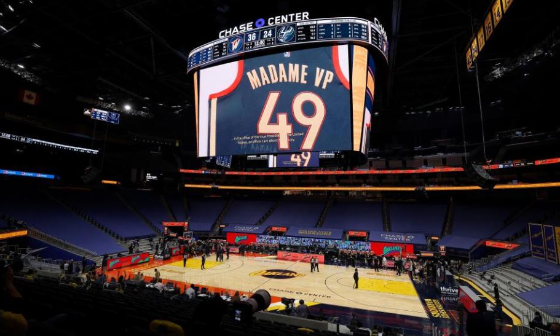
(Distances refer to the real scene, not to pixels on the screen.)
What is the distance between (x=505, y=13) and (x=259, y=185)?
36103 millimetres

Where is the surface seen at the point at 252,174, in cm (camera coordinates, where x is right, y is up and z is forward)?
(-436, -105, 4326)

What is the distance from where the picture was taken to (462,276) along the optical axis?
20204 mm

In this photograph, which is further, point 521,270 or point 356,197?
point 356,197

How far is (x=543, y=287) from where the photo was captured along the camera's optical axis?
12.4 m

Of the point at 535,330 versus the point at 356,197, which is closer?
the point at 535,330

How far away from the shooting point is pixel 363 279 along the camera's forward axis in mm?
19816

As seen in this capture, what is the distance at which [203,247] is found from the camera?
2818cm

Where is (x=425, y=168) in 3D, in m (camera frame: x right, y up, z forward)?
(18.10, 0.02, 34.10)

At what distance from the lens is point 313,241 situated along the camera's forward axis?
29687 mm

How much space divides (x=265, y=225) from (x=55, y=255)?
2112 centimetres

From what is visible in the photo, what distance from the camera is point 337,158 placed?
10.8 meters

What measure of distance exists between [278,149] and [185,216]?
108 ft

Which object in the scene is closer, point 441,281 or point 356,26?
point 356,26

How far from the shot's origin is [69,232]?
22.8 m

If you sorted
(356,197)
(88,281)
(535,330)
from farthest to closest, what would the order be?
(356,197)
(88,281)
(535,330)

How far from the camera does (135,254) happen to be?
22.7 m

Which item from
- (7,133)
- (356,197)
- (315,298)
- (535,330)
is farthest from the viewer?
(356,197)

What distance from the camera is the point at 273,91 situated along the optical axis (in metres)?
9.44

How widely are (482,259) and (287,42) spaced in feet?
77.6

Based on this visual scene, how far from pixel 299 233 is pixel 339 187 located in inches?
399

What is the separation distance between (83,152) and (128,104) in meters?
7.55

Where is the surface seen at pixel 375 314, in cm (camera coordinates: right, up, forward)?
(446, -681, 1277)
